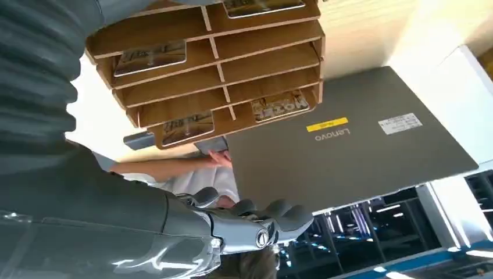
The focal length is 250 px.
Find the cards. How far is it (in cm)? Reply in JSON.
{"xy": [150, 56], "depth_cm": 19.9}
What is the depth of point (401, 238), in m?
4.959
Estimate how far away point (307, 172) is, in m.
0.387
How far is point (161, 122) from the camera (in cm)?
26.5
